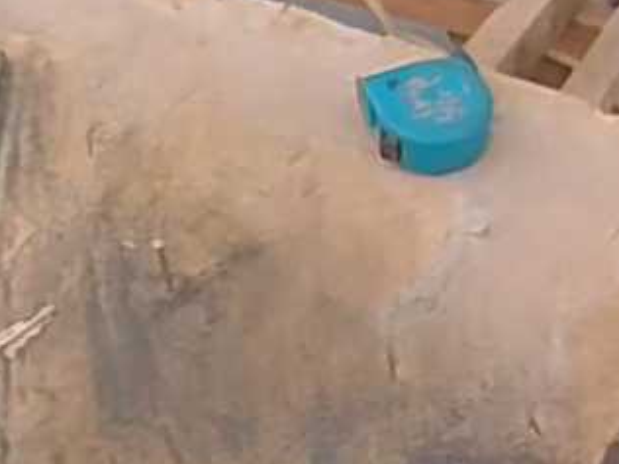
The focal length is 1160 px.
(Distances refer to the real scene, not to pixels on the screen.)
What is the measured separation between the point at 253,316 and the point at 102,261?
108mm

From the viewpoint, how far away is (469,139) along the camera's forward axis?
751mm

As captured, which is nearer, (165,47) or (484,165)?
(484,165)

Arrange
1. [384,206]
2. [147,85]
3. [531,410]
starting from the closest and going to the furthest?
[531,410]
[384,206]
[147,85]

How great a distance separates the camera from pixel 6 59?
878 mm

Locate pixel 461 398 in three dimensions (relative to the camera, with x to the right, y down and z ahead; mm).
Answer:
(84, 92, 636)

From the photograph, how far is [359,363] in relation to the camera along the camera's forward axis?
658 mm

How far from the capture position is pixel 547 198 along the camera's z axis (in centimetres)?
73.2

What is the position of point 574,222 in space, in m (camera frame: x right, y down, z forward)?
(0.165, -0.006, 0.713)

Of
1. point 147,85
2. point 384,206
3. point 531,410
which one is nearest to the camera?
point 531,410

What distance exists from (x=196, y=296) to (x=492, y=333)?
0.588 feet

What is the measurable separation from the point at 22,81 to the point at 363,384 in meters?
0.376

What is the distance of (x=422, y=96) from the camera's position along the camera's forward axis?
29.71 inches

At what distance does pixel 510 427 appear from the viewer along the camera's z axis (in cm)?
62.2

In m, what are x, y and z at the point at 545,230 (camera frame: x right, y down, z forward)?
(0.147, -0.001, 0.712)

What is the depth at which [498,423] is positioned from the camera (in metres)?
0.623

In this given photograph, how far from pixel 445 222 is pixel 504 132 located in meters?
0.088

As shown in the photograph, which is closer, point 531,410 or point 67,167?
point 531,410

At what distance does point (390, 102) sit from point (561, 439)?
25.4cm

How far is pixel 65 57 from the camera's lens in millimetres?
876

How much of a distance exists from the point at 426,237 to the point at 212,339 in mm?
149

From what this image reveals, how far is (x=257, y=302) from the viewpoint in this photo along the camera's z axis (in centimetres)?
69.7

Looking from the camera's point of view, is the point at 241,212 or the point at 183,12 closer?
the point at 241,212
